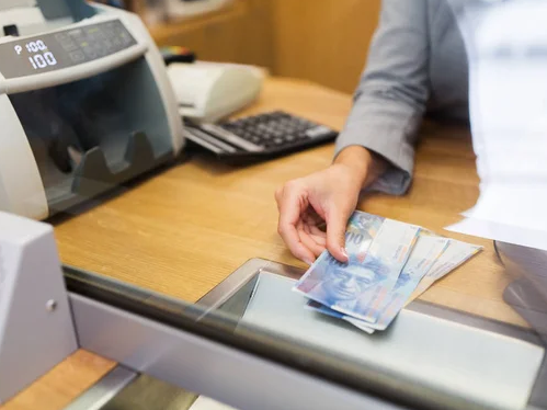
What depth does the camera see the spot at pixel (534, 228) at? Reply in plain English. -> The camera is 33.3 inches from the spot at pixel (534, 228).
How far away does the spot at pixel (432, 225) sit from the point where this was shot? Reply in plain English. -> 36.2 inches from the camera.
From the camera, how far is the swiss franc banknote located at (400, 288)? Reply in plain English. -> Close to 32.0 inches.
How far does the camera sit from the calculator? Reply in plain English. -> Somewhere near 45.4 inches.
